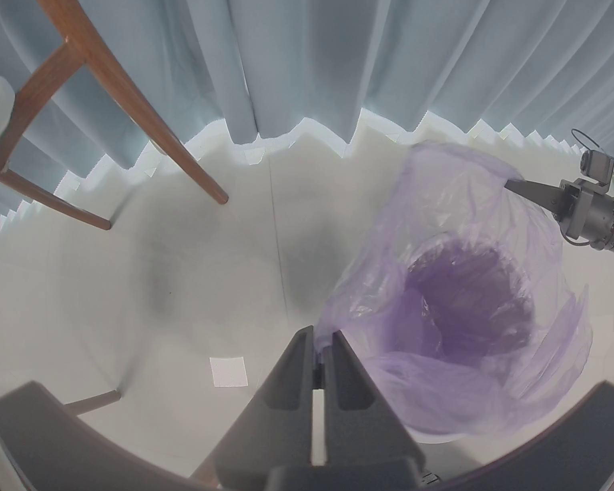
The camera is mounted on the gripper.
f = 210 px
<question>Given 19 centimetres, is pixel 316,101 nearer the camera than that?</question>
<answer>nope</answer>
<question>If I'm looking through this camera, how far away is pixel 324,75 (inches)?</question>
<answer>13.2 inches</answer>
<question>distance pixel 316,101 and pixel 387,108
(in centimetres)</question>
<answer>19.2 centimetres</answer>
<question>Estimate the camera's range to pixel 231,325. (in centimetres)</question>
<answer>39.4 centimetres</answer>
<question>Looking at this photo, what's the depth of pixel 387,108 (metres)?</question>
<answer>0.441 metres</answer>
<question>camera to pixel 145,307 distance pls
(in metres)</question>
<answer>0.393 metres</answer>
